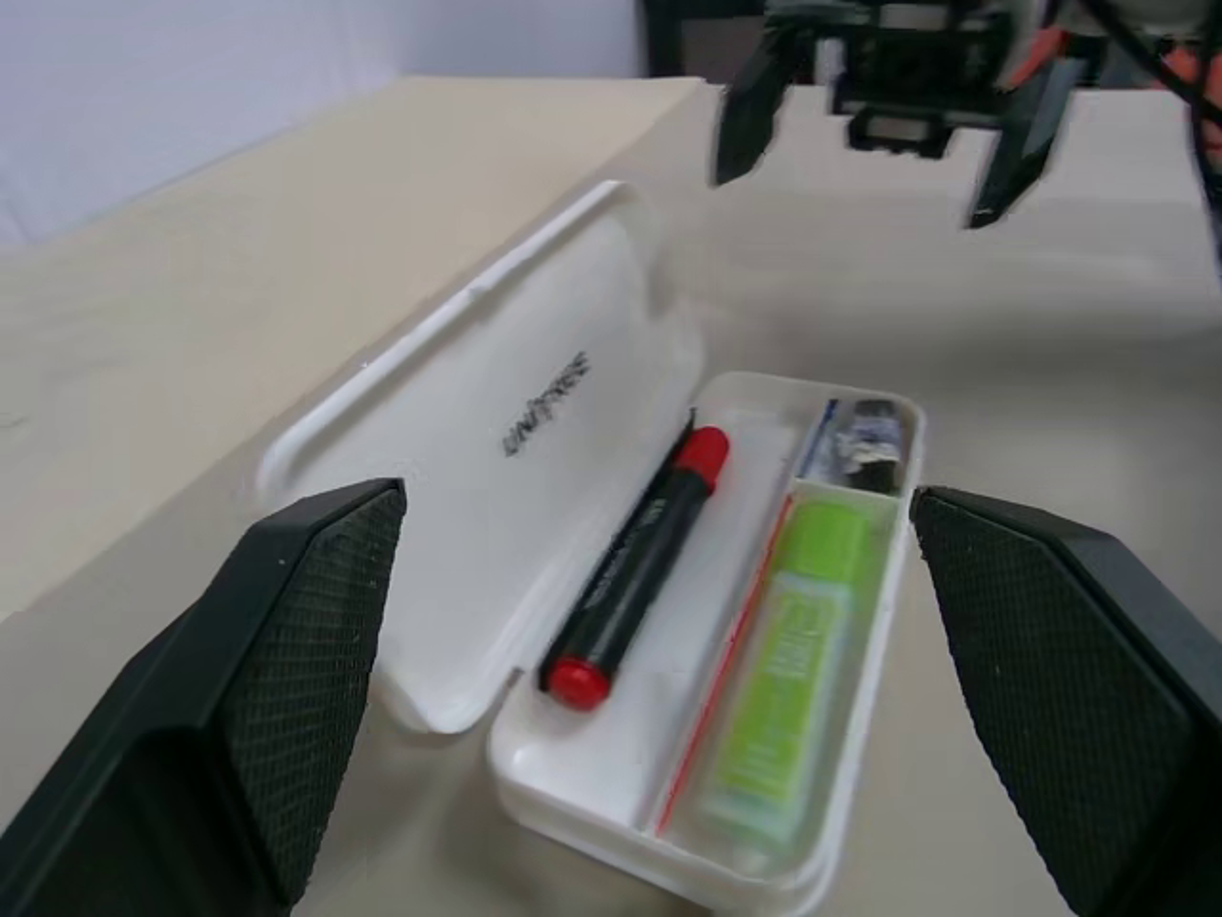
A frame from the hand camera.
### width of the green marker at x=760, y=774, in centimeters?
2.2 cm

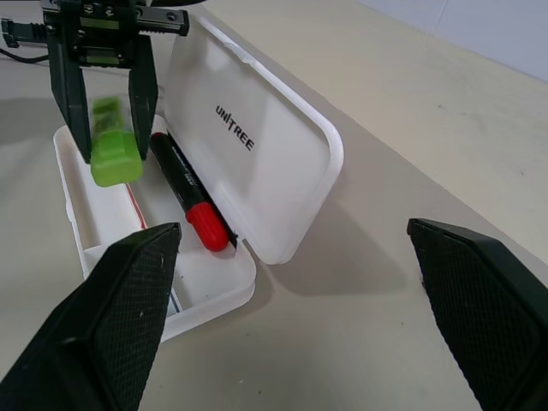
### width of the red marker at x=200, y=213?
A. 1.7 cm
B. 2.8 cm
A. 1.7 cm

